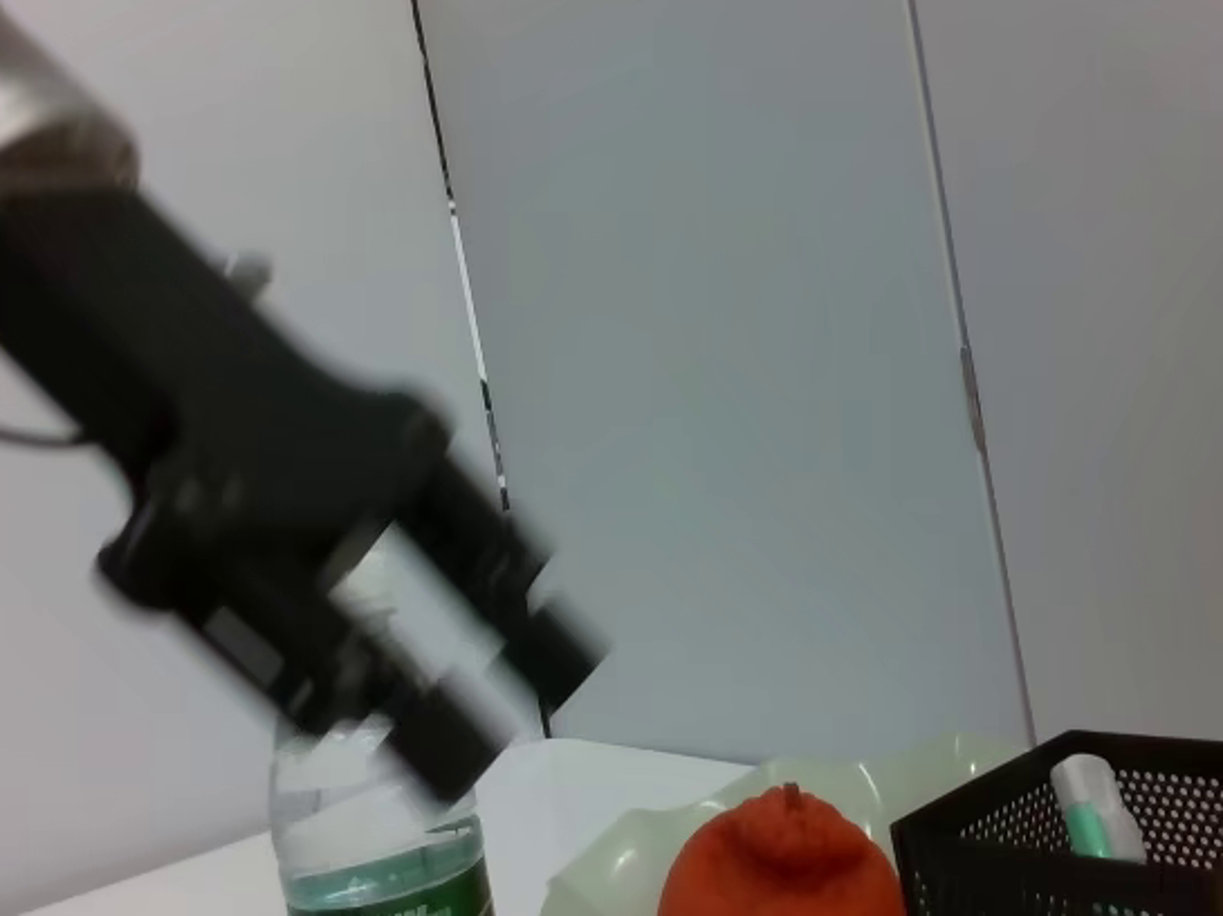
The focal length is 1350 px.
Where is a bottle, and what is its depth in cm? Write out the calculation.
Location: (380, 865)
Opposite edges: (282, 879), (481, 848)
Size in the image = √((481 − 282)² + (879 − 848)²) = 201 px
Physical size ≈ 5.8 cm
Depth = focal length × physical size / size in the image = 1350 × 5.8 / 201 = 39.0 cm
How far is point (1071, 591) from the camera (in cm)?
59.0
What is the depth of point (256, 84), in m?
0.840
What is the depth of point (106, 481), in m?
0.782
